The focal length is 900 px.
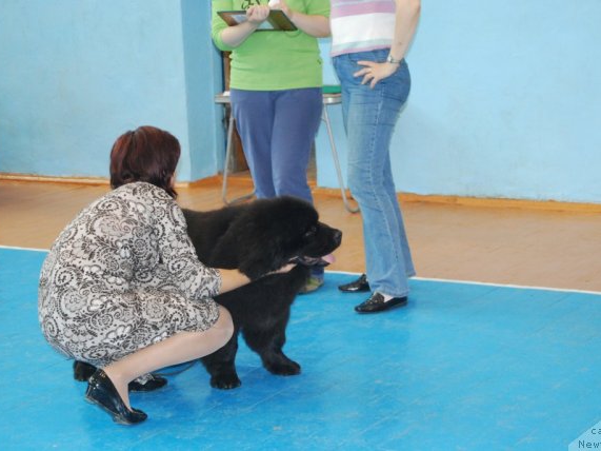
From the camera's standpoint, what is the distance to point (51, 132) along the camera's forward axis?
25.4 feet

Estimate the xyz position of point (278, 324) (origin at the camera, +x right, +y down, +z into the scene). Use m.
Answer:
(-0.08, 0.34, 3.09)

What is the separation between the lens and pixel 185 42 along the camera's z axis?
708 centimetres

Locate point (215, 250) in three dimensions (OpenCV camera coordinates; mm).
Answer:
(-280, 81, 2942)

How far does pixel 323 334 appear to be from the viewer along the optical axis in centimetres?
364

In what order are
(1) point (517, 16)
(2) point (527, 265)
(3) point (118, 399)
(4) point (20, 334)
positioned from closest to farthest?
(3) point (118, 399) → (4) point (20, 334) → (2) point (527, 265) → (1) point (517, 16)

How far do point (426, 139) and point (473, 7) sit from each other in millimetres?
952

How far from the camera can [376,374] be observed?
3173mm

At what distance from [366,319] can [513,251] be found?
1.45 m

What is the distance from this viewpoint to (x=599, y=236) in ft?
17.1

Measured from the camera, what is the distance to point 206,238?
3012 millimetres

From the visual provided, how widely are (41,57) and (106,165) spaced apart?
109cm

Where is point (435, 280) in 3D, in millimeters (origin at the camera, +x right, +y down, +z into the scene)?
(657, 270, 4375)

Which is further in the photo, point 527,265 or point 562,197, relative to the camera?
point 562,197

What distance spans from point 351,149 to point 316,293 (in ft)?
2.59

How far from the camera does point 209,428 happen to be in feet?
9.08

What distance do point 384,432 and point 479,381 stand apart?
1.73 ft

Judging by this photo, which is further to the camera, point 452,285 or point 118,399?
point 452,285

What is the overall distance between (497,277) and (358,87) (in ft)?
4.23

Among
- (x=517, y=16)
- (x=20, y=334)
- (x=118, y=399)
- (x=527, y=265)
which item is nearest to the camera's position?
(x=118, y=399)

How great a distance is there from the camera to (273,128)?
4108mm

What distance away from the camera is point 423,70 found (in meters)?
6.25

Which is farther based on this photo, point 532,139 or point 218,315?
point 532,139
